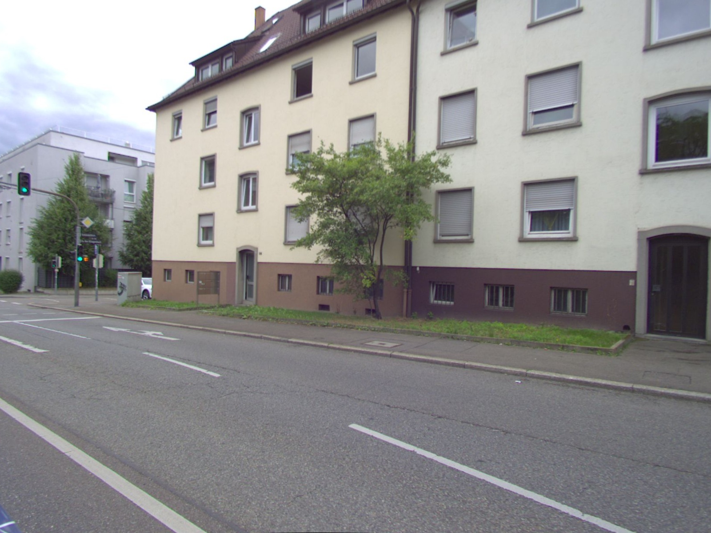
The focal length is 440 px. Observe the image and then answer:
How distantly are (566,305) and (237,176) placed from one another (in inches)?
583

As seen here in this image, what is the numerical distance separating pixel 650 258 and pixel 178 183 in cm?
2134

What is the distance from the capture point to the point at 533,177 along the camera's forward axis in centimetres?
1259

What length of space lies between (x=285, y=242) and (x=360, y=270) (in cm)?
403

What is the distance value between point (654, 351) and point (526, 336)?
2.32 metres

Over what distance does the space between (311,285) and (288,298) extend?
1.39 meters

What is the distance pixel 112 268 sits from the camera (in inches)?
1708

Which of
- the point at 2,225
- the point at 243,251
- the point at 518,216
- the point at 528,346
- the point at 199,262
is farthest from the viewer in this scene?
the point at 2,225

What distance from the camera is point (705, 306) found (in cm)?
1058

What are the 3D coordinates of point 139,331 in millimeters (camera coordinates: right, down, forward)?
(-6716, 1970, 13323)

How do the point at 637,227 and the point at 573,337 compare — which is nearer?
the point at 573,337

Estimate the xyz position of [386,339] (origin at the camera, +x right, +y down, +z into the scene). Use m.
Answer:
(0.74, 1.71, 10.84)

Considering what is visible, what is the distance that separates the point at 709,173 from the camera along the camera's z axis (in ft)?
34.2

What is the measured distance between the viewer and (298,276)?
18.0 meters

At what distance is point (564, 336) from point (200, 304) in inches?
684

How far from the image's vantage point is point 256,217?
19.6 m

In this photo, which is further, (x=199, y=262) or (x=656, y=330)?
(x=199, y=262)

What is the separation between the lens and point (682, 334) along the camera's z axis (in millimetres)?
10845

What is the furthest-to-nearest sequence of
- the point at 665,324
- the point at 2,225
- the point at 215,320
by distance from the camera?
the point at 2,225 > the point at 215,320 > the point at 665,324

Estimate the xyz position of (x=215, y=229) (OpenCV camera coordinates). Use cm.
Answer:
(-696, -177, 2147)

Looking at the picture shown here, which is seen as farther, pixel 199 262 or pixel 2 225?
pixel 2 225

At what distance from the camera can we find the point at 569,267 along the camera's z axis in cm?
1206

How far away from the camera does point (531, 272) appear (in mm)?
12608
